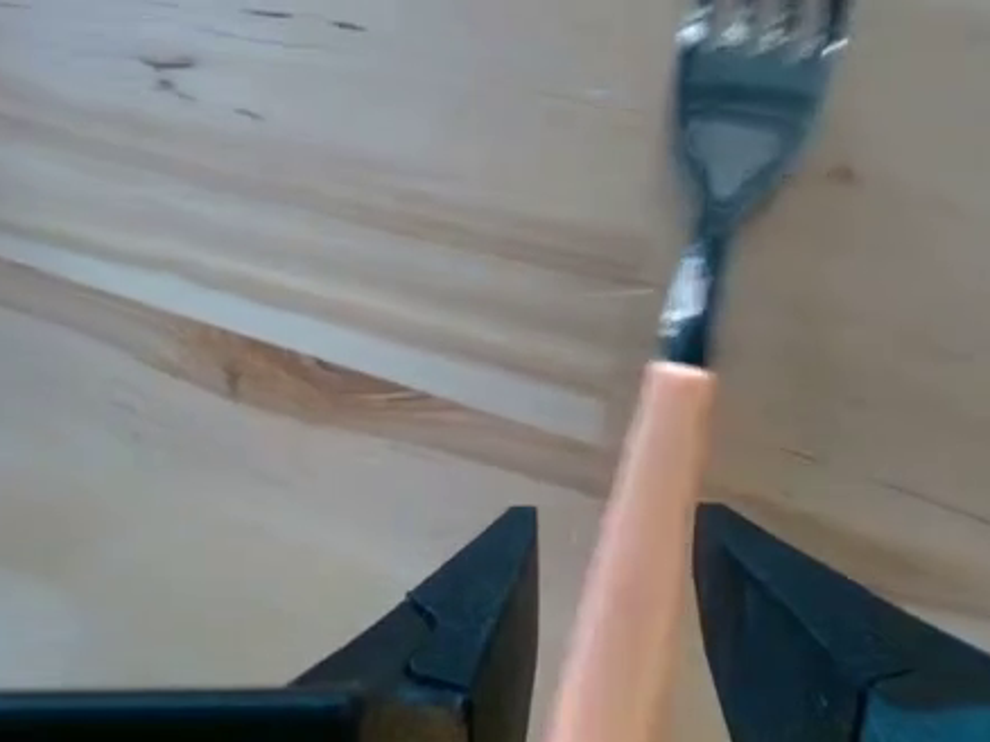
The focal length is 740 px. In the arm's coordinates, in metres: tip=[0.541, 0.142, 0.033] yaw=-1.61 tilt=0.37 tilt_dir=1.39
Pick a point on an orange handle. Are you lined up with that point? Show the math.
Orange handle: at (643, 521)
Where the gripper would land: (666, 469)
Offset right in the picture ≈ -0.004 m
Offset up in the picture ≈ -0.010 m
Picture right, in the arm's axes = (cos(yaw), sin(yaw)) = (cos(-1.61), sin(-1.61)) = (-0.039, -0.999)
Picture up, in the arm's axes = (-sin(yaw), cos(yaw)) = (0.999, -0.039)
Move = offset right * picture right + offset up * picture up = -0.004 * (-0.039, -0.999) + (-0.010) * (0.999, -0.039) = (-0.010, 0.004) m
Target = tip + move = (0.541, 0.142) + (-0.010, 0.004) = (0.531, 0.146) m
Distance to move = sqrt((-0.010)^2 + 0.004^2) = 0.011 m
Lined up (within 0.02 m)? 0.011 < 0.02, so yes
